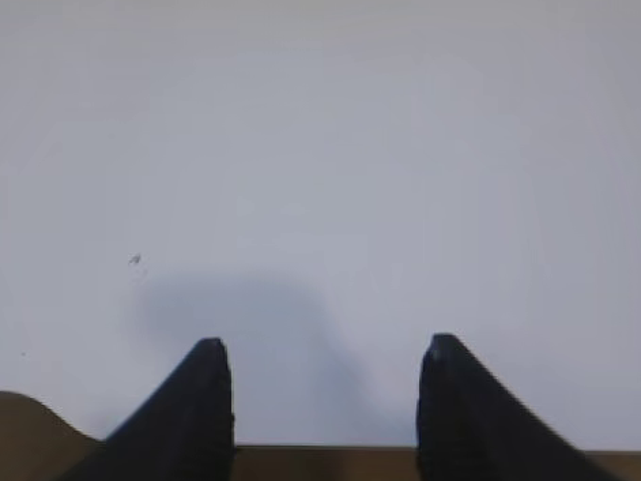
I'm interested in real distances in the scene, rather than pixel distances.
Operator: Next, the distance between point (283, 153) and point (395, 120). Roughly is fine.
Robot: about 7 centimetres
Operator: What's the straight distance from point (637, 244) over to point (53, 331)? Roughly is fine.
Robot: about 32 centimetres
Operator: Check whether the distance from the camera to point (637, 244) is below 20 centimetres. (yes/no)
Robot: no
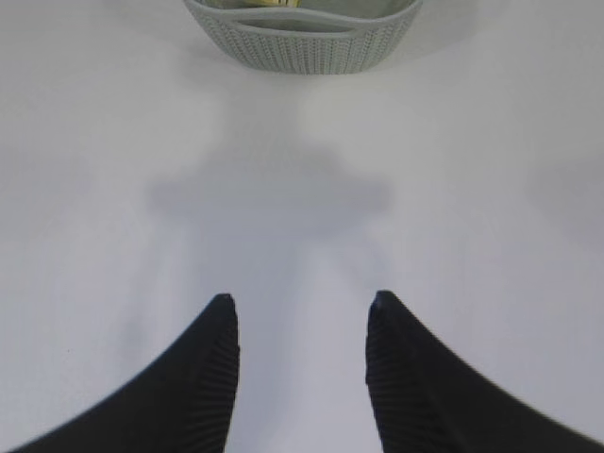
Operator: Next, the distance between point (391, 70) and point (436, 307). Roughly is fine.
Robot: about 17 centimetres
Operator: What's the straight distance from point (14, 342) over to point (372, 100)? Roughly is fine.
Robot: about 30 centimetres
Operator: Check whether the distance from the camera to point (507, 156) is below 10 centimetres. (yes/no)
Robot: no
